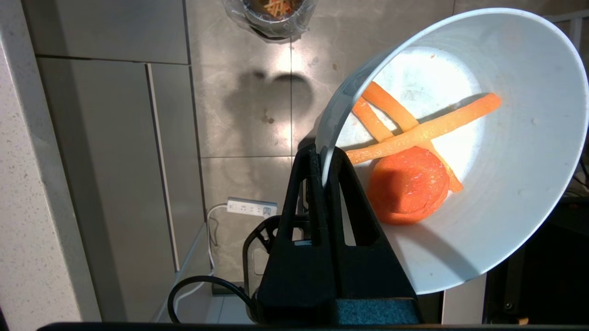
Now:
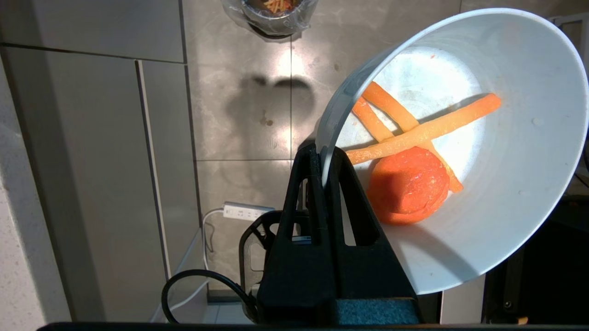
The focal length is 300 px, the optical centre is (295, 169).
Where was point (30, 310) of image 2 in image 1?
[63, 290]
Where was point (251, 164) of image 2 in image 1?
[252, 161]
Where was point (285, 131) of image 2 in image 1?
[285, 128]
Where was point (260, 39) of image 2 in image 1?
[261, 40]
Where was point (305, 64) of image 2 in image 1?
[305, 63]
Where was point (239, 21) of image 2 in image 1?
[240, 24]
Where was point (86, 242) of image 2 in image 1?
[106, 232]
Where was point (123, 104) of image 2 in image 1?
[135, 105]
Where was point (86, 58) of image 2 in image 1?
[103, 64]
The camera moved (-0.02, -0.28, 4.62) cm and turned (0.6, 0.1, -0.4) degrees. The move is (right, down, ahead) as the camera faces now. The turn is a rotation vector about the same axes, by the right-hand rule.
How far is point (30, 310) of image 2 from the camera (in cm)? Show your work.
In image 1: (63, 290)
Lens distortion: small
Corrected for the turn = (63, 290) rotated by (-0.6, -0.1, 0.4) degrees = (60, 292)
Shift in x = 60 - 30 = 30 px
Pixels from centre = 60 - 295 = -235 px
Depth = (focal length * move right - pixels from centre * move ahead) / shift = (300 * (-0.02) - (-235) * 4.62) / 30 = (-6 - (-1085.7)) / 30 = 1079.7 / 30 = 36.0 cm
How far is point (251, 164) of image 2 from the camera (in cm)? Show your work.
In image 1: (252, 161)
Lens distortion: small
Corrected for the turn = (252, 161) rotated by (-0.6, -0.1, 0.4) degrees = (252, 164)
Shift in x = 252 - 251 = 1 px, too small to triangulate
Depth ~ 119.9 cm
